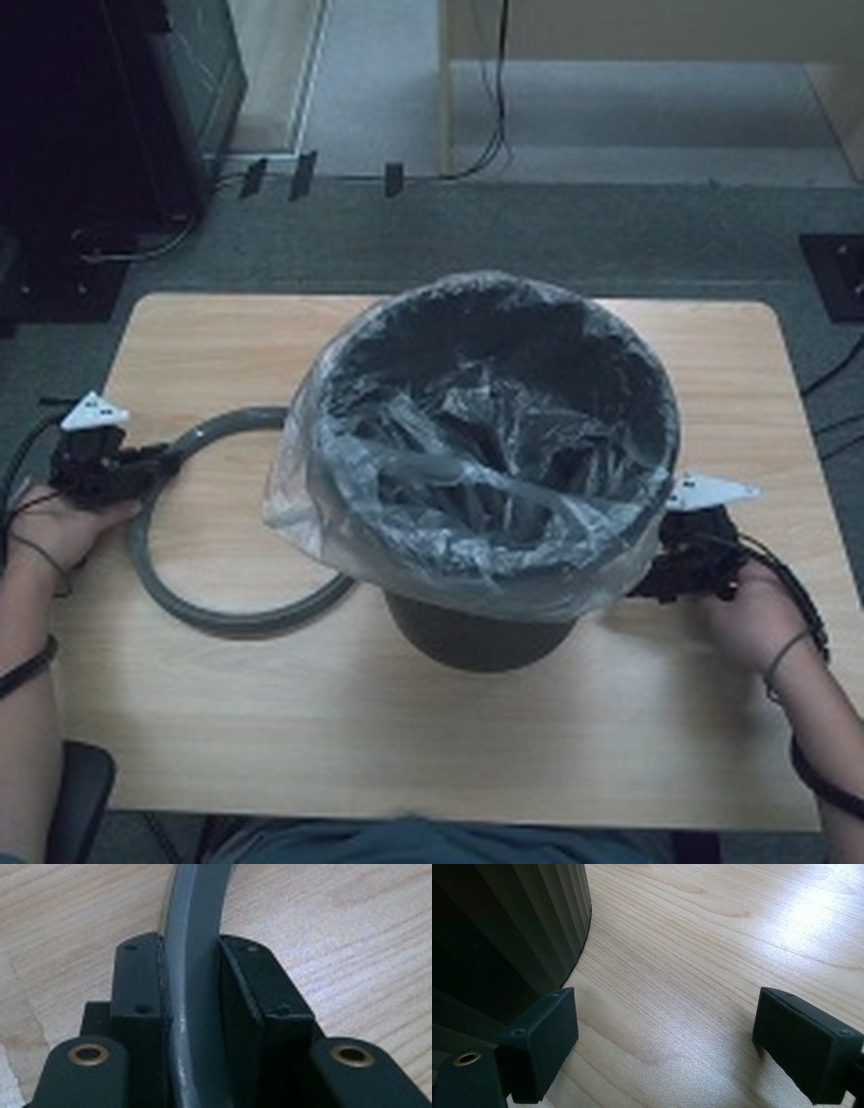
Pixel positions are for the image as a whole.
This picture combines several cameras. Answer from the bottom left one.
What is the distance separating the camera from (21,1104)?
0.10 metres

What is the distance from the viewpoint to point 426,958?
136 millimetres

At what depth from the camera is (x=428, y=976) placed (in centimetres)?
13.3

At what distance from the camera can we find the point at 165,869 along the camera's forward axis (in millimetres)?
133

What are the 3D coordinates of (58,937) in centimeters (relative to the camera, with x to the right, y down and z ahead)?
(-3.9, -1.2, 11.7)

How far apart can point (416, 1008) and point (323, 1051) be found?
0.209 feet

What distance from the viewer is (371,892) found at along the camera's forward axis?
14.2 centimetres

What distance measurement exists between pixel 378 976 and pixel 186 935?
2.27 inches

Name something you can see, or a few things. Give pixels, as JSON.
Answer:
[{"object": "ring", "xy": [199, 906]}]

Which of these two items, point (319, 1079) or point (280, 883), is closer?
point (319, 1079)

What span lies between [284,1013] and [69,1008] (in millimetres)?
54

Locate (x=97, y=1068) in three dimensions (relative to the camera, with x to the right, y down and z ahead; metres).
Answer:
(-0.017, 0.011, 0.068)

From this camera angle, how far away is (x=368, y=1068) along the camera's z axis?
0.234ft

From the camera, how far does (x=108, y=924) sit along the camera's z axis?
4.79 inches

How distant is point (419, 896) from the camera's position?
14.5 centimetres

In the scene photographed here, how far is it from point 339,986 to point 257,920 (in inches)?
1.03

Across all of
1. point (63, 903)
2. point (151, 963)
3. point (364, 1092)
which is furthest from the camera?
point (63, 903)

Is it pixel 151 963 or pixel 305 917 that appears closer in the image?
pixel 151 963
